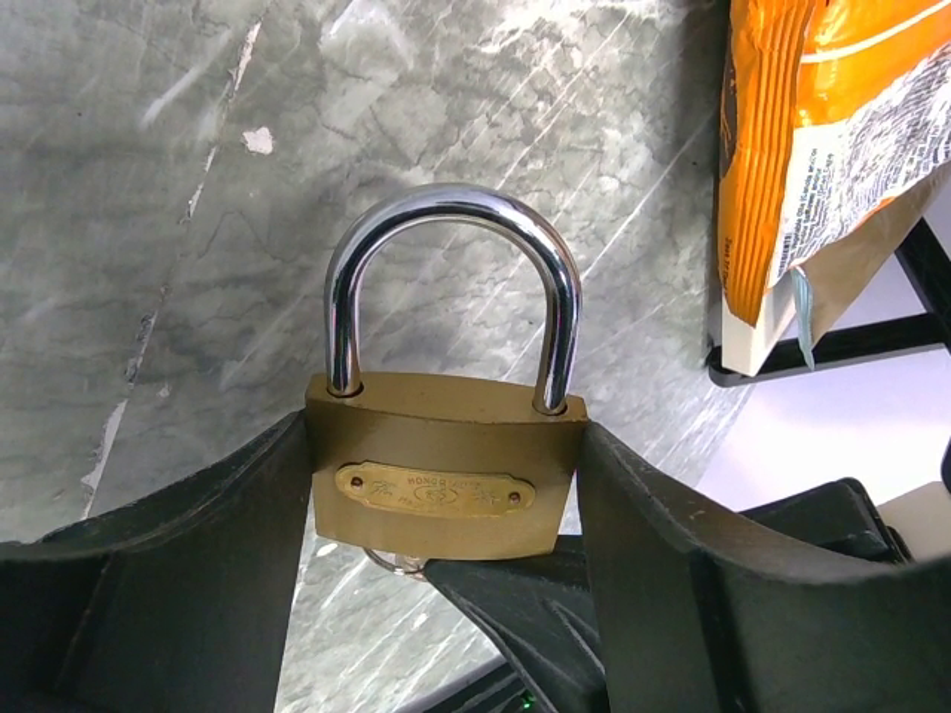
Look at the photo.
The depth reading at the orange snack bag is 7.1 inches.
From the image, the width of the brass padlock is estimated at 2.2 inches.
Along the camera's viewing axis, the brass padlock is 5.5 inches out.
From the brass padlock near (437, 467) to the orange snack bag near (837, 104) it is 6.6 inches.
